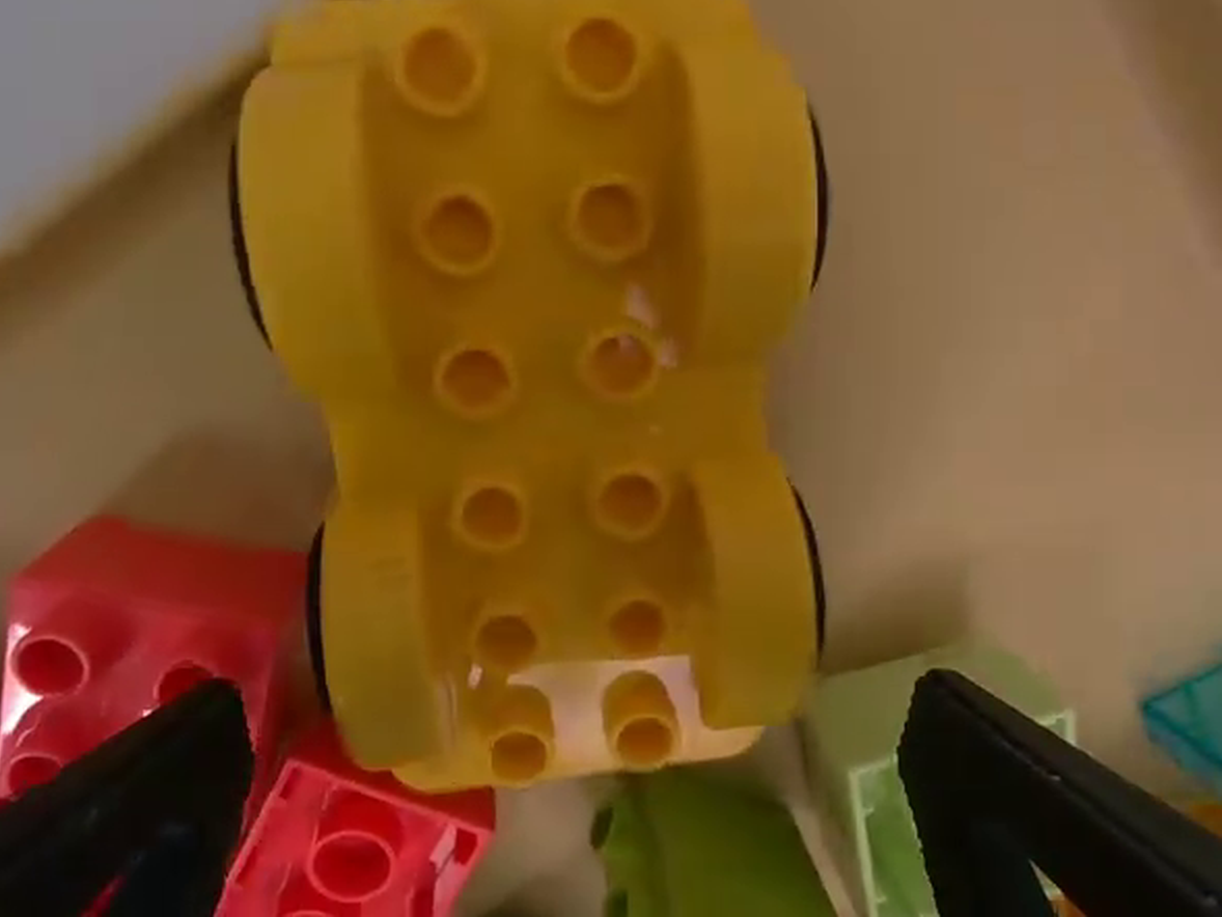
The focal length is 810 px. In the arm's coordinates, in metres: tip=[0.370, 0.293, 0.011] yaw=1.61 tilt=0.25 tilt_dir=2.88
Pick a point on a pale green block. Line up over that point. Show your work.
Pale green block: pixel (866, 712)
Where the gripper would land: (577, 702)
Offset right in the image: about 0.044 m
Offset up in the image: about -0.014 m
Image right, in the arm's axes = (cos(yaw), sin(yaw)) = (cos(1.61), sin(1.61)) = (-0.039, 0.999)
Image up, in the arm's axes = (-sin(yaw), cos(yaw)) = (-0.999, -0.039)
Move = offset right * image right + offset up * image up = 0.044 * (-0.039, 0.999) + (-0.014) * (-0.999, -0.039) = (0.012, 0.045) m
New position = tip + move = (0.370, 0.293) + (0.012, 0.045) = (0.382, 0.338) m
Distance to move = sqrt(0.012^2 + 0.045^2) = 0.047 m
Lined up to begin with (within 0.02 m)? 0.047 >= 0.02, so no
